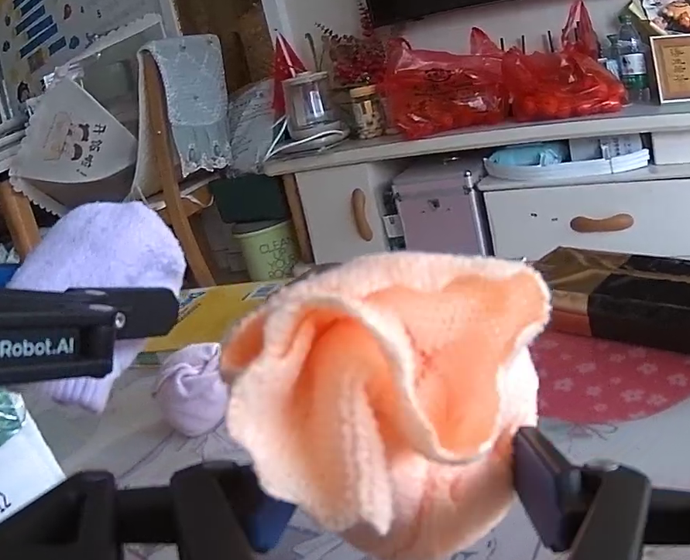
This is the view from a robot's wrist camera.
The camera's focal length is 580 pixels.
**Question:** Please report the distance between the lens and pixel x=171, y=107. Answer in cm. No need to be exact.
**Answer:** That's 161 cm.

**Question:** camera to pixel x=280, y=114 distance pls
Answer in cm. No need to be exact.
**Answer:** Somewhere near 179 cm.

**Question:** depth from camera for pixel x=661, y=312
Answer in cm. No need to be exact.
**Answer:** It's about 31 cm away.

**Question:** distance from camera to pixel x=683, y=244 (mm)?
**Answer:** Maybe 1135 mm.

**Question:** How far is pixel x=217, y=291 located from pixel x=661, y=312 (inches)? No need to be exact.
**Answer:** Somewhere around 18 in.

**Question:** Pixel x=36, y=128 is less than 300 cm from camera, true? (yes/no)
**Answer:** Yes

